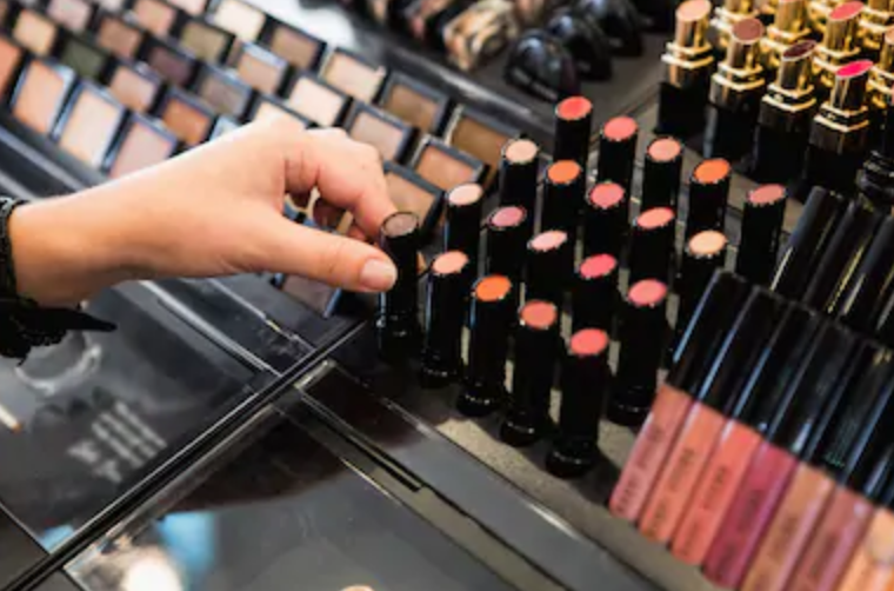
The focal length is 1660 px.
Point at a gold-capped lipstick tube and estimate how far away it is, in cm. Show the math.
Pixel: (735, 94)
Edge pixels: (722, 157), (751, 19)
Span in pixels = √((751 − 722)² + (157 − 19)²) = 141 px
Real span ≈ 6.7 cm
Distance from the camera = focal length × real span ÷ span in pixels = 1660 × 6.7 ÷ 141 = 78.9 cm
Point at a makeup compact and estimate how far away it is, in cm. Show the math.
Pixel: (89, 124)
Edge pixels: (80, 160), (99, 87)
Span in pixels = √((99 − 80)² + (160 − 87)²) = 75 px
Real span ≈ 4.2 cm
Distance from the camera = focal length × real span ÷ span in pixels = 1660 × 4.2 ÷ 75 = 93.0 cm
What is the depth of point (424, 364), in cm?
74.9
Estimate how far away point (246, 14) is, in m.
0.986
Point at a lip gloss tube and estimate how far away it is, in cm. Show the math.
Pixel: (741, 436)
Edge pixels: (682, 560), (802, 306)
Span in pixels = √((802 − 682)² + (560 − 306)²) = 281 px
Real span ≈ 10.8 cm
Distance from the camera = focal length × real span ÷ span in pixels = 1660 × 10.8 ÷ 281 = 63.8 cm
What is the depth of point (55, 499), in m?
0.768
